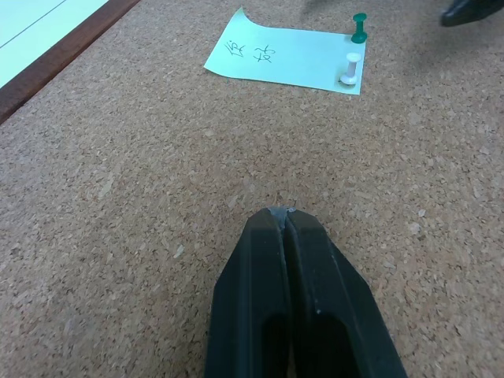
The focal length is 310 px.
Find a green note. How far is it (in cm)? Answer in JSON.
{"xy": [253, 51], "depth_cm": 16.5}
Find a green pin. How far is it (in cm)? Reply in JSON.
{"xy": [359, 37], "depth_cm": 16.2}
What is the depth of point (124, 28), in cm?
18.6
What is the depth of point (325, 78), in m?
0.149
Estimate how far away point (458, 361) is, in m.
0.081
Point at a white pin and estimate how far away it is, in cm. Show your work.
Pixel: (349, 79)
Edge pixels: (347, 84), (354, 53)
Span in the image = √((354 − 347)² + (84 − 53)²) = 32 px
True span ≈ 1.4 cm
Depth = focal length × true span / span in the image = 310 × 1.4 / 32 = 13.6 cm
